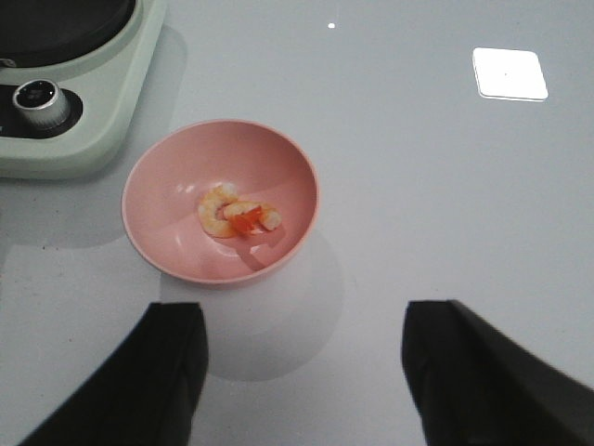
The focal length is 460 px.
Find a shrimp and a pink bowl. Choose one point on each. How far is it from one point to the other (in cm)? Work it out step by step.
Shrimp: pixel (224, 194), depth ≈ 35.8 cm
Pink bowl: pixel (202, 155), depth ≈ 35.5 cm
Gap across the image ≈ 3.4 cm
Depth gap = 35.8 - 35.5 = 0.3 cm
Total distance = √(gap across the image² + depth gap²) = √(3.4² + 0.3²) = 3.4 cm
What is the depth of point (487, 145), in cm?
41.9
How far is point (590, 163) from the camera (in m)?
0.410
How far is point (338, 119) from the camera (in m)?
0.431
